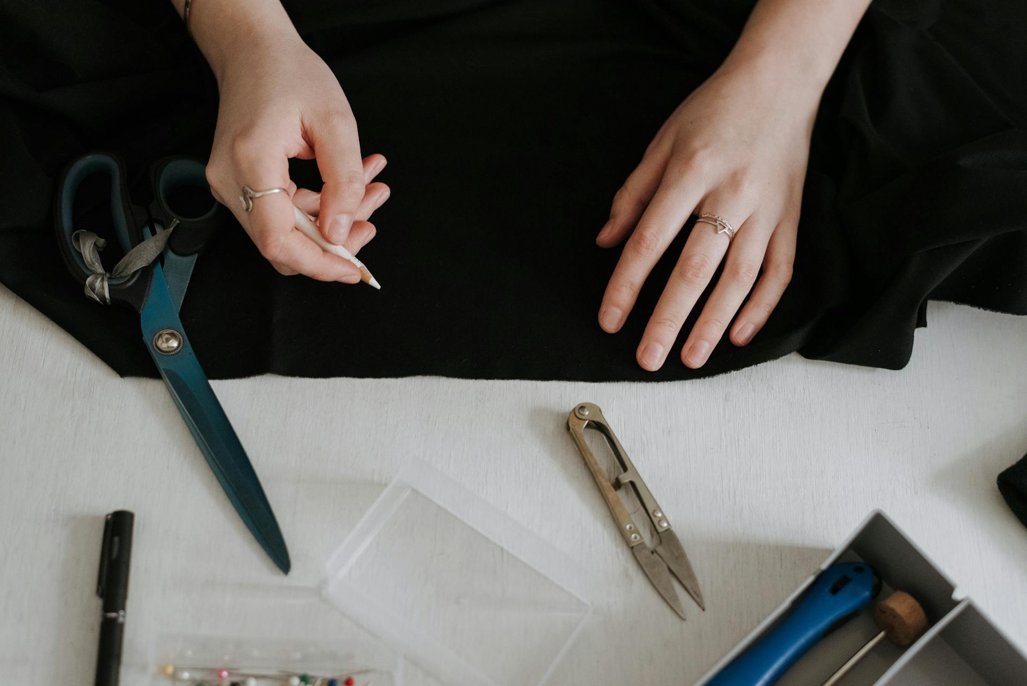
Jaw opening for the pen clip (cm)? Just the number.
0.5

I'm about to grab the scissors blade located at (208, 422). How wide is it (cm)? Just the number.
2.0

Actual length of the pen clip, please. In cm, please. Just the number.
4.3

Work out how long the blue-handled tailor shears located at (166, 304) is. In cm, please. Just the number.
25.7

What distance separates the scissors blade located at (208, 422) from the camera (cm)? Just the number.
61.4

